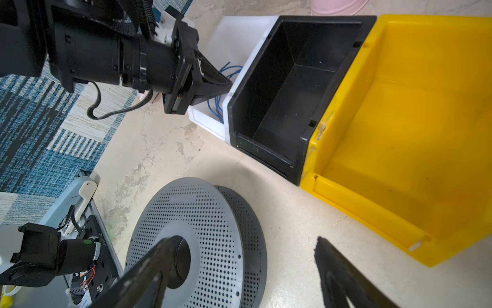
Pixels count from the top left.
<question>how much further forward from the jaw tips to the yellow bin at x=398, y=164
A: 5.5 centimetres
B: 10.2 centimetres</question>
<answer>B</answer>
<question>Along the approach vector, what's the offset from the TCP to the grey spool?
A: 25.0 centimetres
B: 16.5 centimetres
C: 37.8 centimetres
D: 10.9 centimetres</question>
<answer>D</answer>
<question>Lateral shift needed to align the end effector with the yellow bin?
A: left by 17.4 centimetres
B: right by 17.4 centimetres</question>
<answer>B</answer>
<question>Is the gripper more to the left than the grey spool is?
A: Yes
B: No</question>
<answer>B</answer>
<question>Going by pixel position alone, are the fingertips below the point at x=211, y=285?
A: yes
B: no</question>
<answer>B</answer>
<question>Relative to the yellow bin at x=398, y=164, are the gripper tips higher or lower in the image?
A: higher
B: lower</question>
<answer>B</answer>
